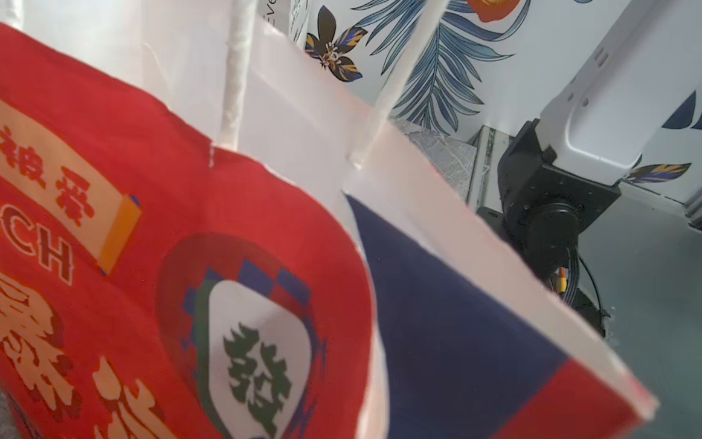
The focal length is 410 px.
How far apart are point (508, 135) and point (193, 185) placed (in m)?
0.677

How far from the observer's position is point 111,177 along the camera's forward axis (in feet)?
0.302

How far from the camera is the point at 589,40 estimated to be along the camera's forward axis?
59.6cm

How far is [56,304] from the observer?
119 mm

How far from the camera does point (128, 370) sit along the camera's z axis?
4.52 inches

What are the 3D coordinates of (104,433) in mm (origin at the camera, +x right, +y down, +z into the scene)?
(-91, 74, 133)

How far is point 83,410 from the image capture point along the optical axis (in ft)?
0.440

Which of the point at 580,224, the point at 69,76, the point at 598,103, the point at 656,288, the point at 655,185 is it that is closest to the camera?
the point at 69,76

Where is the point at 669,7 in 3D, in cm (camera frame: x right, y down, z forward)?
(18.4, -11.7, 28.7)

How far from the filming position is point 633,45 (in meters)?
0.303

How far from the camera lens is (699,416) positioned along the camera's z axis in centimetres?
41.1

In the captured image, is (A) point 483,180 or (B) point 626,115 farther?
(A) point 483,180

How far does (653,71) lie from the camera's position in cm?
30.8

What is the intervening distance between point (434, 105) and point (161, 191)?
66.0 cm

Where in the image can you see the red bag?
(81,268)

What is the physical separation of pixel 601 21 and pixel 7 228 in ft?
2.186

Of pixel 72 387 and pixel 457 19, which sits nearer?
pixel 72 387

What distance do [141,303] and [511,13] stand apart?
628mm
